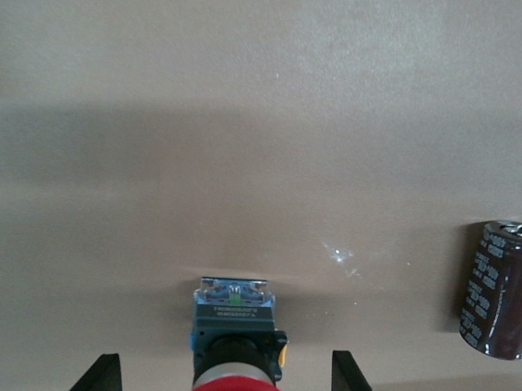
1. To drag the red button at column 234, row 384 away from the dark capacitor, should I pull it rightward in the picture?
no
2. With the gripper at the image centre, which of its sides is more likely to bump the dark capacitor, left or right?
right
